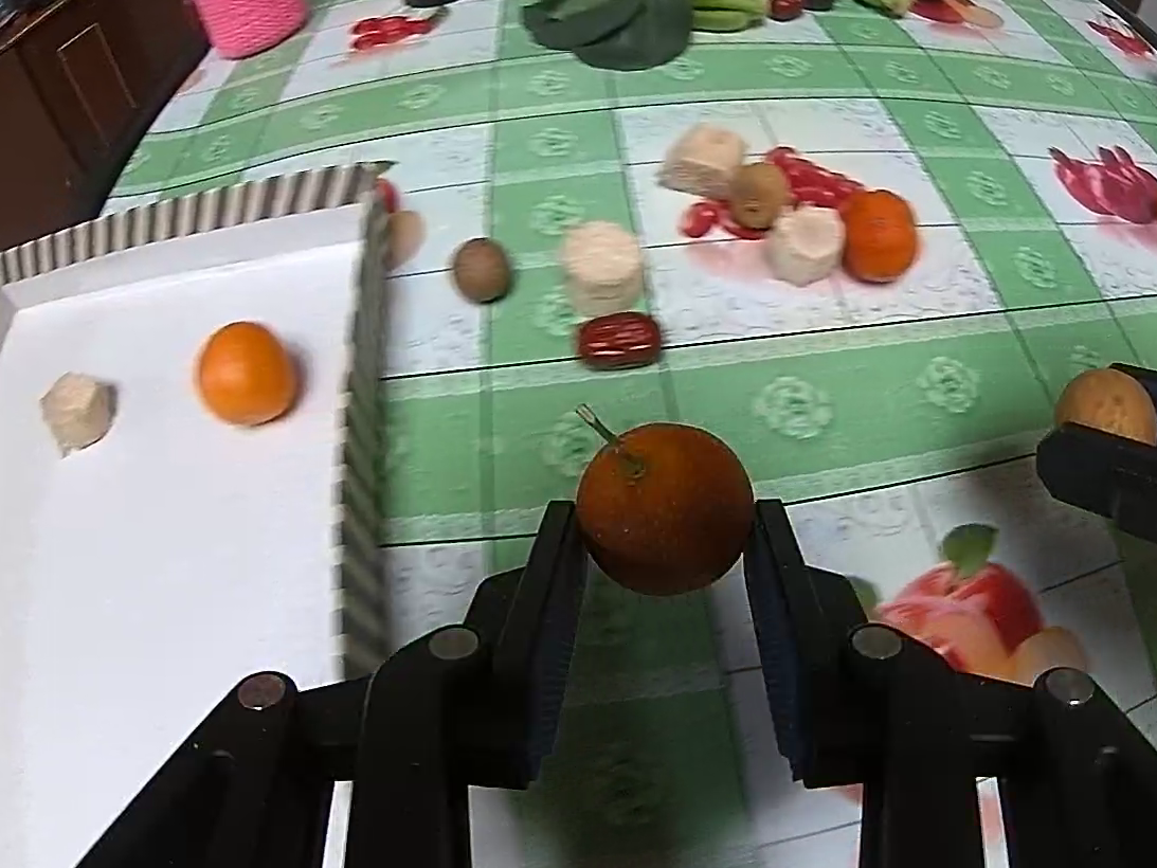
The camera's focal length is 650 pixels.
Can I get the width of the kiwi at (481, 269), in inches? 1
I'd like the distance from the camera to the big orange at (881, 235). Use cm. 21
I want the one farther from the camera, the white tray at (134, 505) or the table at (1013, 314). table
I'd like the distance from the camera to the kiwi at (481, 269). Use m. 0.21
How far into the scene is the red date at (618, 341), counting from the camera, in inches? 8
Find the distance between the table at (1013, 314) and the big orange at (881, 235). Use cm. 7
